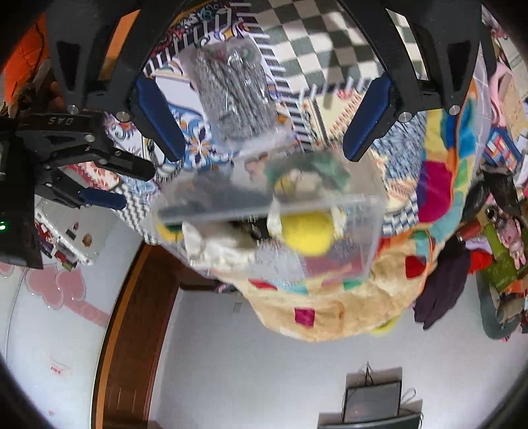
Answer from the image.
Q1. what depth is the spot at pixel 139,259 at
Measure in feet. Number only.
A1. 4.0

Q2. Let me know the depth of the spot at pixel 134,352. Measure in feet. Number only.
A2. 4.6

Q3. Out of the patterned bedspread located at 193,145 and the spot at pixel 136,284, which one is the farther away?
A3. spot at pixel 136,284

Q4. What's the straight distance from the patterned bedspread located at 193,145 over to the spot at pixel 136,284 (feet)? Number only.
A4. 6.9

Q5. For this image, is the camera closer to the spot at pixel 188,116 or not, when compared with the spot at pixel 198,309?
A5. Yes.

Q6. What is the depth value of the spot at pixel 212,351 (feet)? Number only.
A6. 5.3

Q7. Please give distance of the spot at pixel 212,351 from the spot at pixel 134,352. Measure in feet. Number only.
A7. 2.8

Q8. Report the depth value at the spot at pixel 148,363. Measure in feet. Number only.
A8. 4.9

